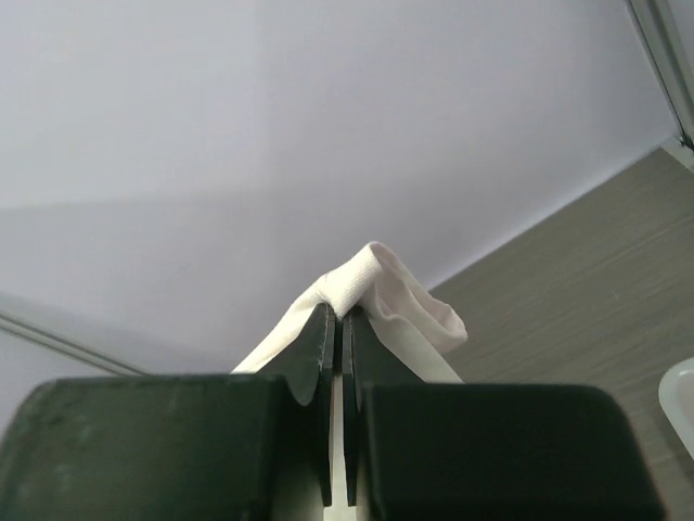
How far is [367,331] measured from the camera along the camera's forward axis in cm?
11.0

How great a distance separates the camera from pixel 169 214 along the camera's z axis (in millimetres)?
730

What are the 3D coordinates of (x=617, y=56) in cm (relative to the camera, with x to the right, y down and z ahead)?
(37.6, -28.3, 58.7)

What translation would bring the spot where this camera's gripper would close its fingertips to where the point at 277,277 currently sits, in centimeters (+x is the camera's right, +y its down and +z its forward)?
(-14.0, 1.7, 70.0)

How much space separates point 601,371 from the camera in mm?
555

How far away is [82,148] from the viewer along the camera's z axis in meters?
0.64

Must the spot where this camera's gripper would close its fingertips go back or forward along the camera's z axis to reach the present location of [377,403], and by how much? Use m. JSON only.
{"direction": "back", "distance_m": 0.113}

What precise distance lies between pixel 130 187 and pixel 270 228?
23.7 centimetres

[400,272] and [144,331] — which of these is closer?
[400,272]

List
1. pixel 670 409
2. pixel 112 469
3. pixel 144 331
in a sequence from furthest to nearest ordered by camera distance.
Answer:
pixel 144 331 > pixel 670 409 > pixel 112 469

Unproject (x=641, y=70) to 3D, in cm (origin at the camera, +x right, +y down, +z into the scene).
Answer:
(41.9, -27.2, 60.2)

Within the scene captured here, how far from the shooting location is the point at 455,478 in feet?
0.10

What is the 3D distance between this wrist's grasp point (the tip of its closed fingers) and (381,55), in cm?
51.5

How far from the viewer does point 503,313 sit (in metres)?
0.71

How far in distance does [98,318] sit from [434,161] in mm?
767

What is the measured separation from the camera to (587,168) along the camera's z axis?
709 millimetres

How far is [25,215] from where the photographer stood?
714 millimetres

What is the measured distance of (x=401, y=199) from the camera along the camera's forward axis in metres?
0.73

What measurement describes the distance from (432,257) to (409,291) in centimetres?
68.7

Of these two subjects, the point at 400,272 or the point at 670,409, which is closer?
the point at 400,272

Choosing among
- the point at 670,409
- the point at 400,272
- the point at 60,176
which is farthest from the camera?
the point at 60,176

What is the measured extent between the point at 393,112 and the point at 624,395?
486 mm

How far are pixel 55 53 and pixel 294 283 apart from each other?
0.52 metres

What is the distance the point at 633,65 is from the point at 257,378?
29.62 inches

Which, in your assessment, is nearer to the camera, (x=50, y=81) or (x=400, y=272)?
(x=400, y=272)

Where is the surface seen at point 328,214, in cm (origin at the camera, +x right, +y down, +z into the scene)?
(-3.6, -8.0, 74.8)

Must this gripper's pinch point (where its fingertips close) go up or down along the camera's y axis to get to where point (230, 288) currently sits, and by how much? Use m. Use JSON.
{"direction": "down", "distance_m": 0.039}
